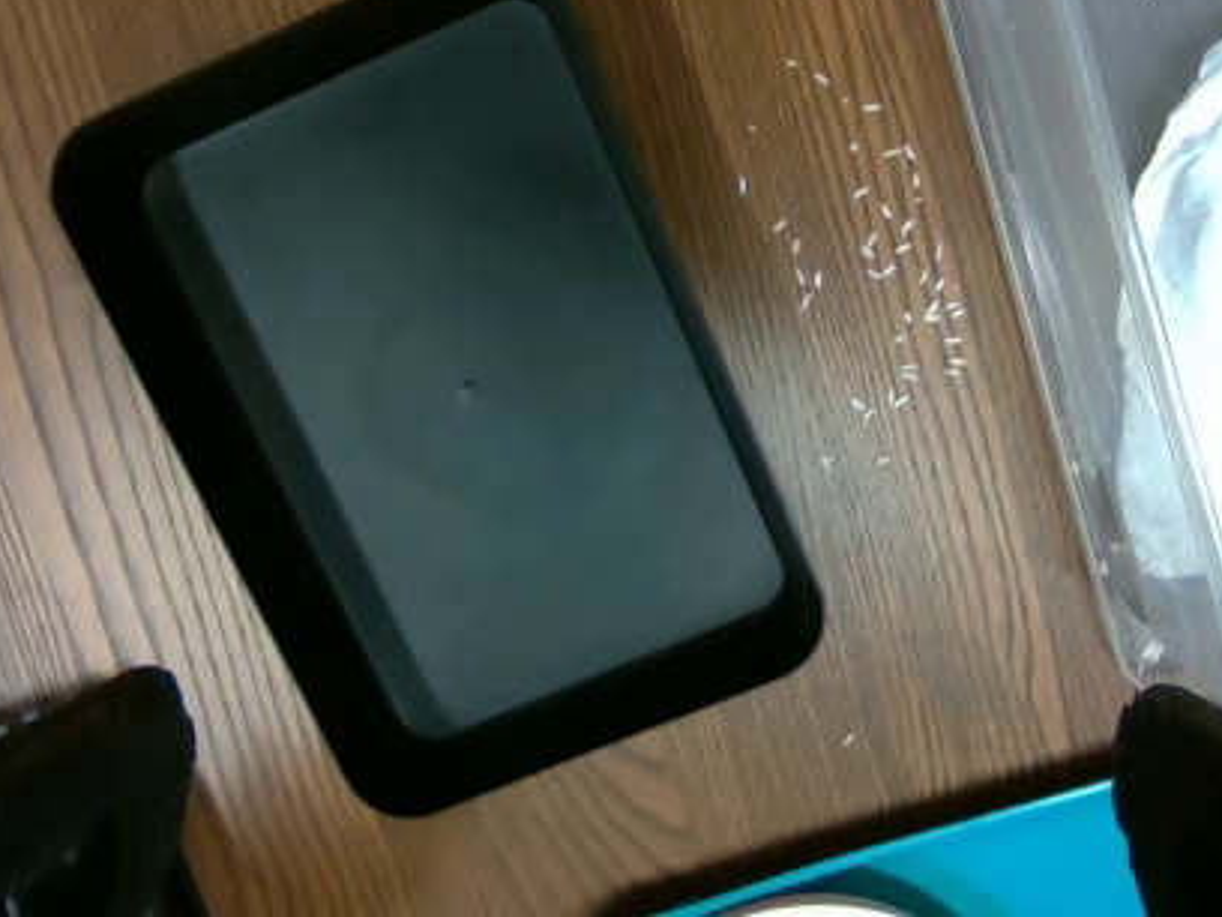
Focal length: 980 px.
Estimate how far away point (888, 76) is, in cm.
35.3
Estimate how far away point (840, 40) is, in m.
0.351
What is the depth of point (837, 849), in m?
0.400
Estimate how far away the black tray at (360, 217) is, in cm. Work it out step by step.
Real span ≈ 28.8 cm
Opposite edges: (282, 34), (587, 751)
Apparent span = √((587 − 282)² + (751 − 34)²) = 779 px
Depth = focal length × real span ÷ apparent span = 980 × 28.8 ÷ 779 = 36.2 cm
